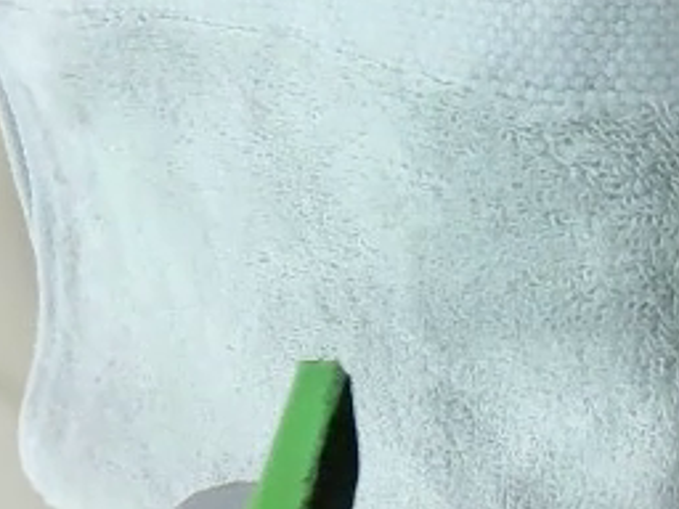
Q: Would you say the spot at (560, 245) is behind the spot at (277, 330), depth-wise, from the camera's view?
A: no
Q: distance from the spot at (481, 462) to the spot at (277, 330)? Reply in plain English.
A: About 5.2 cm apart.
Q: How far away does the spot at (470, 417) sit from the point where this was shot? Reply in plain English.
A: It's 17.4 cm away.
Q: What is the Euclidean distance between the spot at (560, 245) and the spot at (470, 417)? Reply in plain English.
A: 4.4 cm or so.
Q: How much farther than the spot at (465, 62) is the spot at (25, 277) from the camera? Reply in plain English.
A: Close to 18.2 cm.
